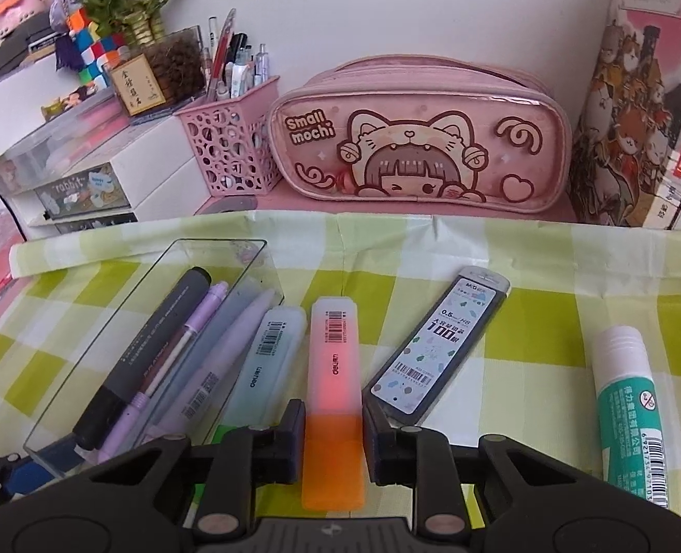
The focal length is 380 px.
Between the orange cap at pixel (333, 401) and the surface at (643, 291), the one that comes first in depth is the orange cap at pixel (333, 401).
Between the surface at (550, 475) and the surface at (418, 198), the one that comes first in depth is the surface at (550, 475).
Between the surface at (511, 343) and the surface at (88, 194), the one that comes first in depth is the surface at (511, 343).
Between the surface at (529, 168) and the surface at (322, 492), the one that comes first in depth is the surface at (322, 492).
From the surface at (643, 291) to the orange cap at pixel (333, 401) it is 192 millimeters.
